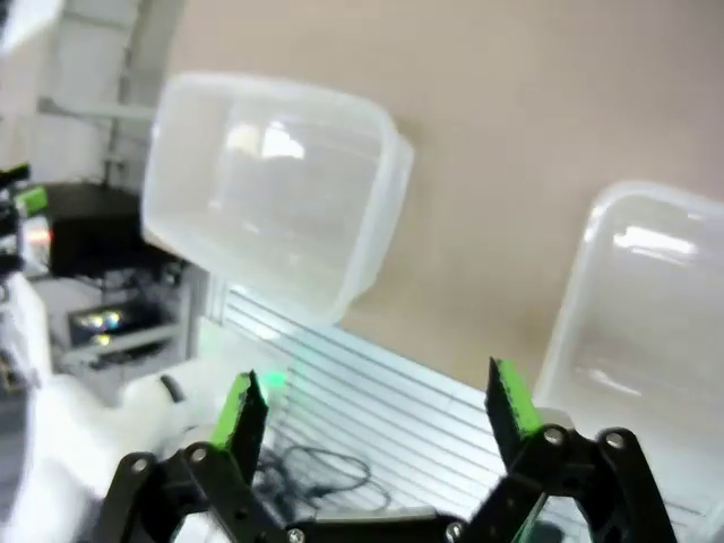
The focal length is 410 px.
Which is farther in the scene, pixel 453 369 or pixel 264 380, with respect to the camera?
pixel 264 380

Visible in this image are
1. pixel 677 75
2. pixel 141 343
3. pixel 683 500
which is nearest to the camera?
pixel 677 75

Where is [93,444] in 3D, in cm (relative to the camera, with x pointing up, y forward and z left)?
(-22.6, 44.9, 37.2)

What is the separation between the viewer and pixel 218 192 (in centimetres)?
56.4

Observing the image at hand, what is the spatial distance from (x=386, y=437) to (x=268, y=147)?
0.487 meters

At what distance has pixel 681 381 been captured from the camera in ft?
1.004

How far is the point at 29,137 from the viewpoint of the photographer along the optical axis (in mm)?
1534

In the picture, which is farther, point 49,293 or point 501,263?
point 49,293

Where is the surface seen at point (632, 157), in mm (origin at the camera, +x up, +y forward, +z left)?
(112, 309, -248)

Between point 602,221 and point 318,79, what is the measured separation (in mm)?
357

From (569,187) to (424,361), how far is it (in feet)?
0.775

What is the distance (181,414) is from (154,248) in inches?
53.32

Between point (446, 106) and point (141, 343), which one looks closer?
point (446, 106)

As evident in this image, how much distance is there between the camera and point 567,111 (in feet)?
1.089

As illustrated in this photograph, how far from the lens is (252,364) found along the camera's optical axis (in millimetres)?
770

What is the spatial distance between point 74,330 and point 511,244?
2.222m

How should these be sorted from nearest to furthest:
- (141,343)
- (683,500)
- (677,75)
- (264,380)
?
(677,75), (683,500), (264,380), (141,343)

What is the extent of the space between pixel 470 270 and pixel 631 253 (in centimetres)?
16.3

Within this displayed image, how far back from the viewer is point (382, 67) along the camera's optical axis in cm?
41.7

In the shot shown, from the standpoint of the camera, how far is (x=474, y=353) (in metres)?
0.411

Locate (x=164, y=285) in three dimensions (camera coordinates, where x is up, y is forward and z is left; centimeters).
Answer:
(-3.0, 202.4, 105.8)

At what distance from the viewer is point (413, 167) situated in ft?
1.370

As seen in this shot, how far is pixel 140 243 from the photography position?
164.3 centimetres
